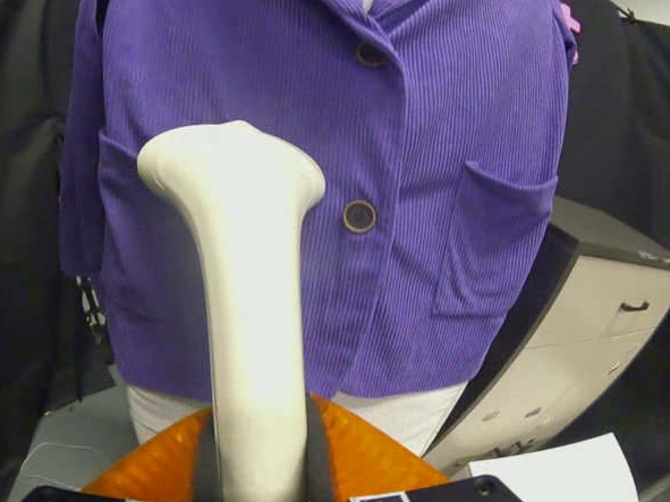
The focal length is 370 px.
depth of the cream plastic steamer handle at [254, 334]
11.7 cm.
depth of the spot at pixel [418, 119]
25.5 cm.
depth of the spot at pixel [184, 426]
10.8 cm.
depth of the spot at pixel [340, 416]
12.3 cm.
